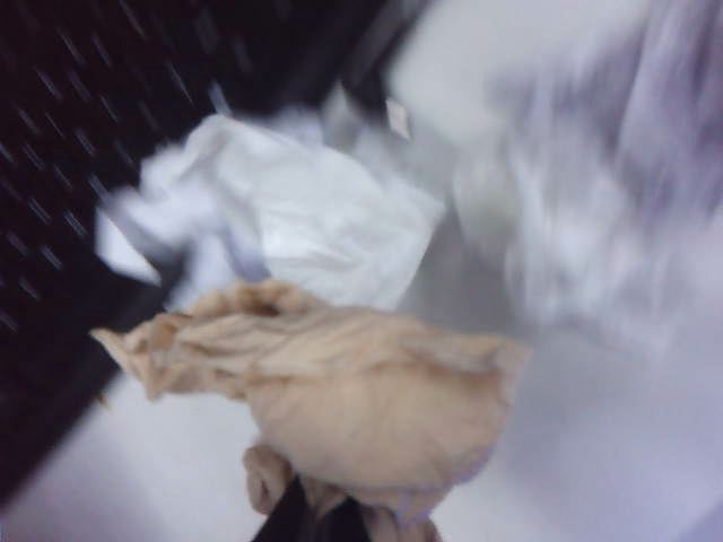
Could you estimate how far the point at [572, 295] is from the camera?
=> In this image, the depth of the point at [572, 295] is roughly 6.5 inches.
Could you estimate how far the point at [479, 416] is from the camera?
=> In this image, the depth of the point at [479, 416] is roughly 4.1 inches.
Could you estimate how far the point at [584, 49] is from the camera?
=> In this image, the depth of the point at [584, 49] is roughly 6.6 inches.
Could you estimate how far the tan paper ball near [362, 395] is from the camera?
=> In this image, the depth of the tan paper ball near [362, 395] is roughly 4.1 inches.
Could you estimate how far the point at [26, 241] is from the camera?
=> In this image, the depth of the point at [26, 241] is roughly 8.9 inches.
